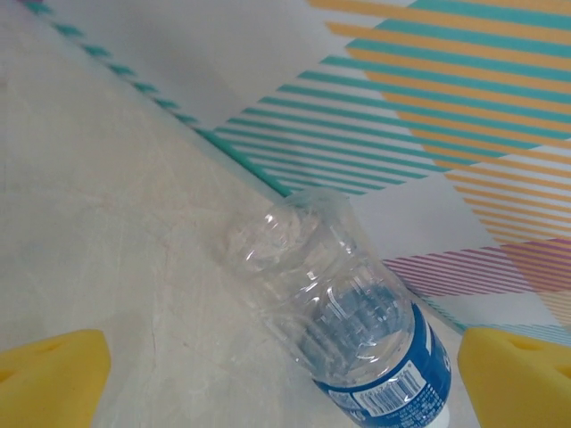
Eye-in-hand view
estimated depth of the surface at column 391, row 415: 15.9 cm.
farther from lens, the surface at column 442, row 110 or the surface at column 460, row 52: The surface at column 442, row 110.
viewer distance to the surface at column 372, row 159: 18.2 cm.
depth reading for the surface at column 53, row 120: 12.8 cm.
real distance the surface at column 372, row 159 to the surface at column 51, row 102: 14.4 cm.
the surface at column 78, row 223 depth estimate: 12.8 cm.
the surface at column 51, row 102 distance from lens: 12.9 cm.
